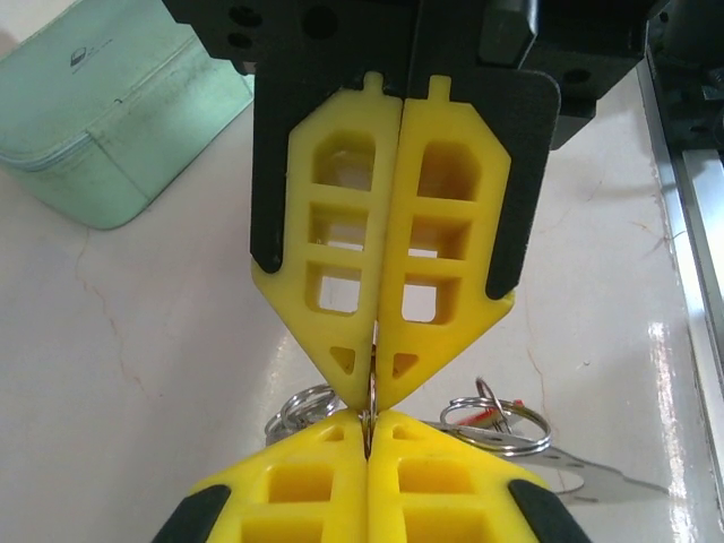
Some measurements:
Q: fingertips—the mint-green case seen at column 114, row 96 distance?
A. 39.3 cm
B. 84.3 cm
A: A.
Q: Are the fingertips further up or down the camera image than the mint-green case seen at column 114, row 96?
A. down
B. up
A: A.
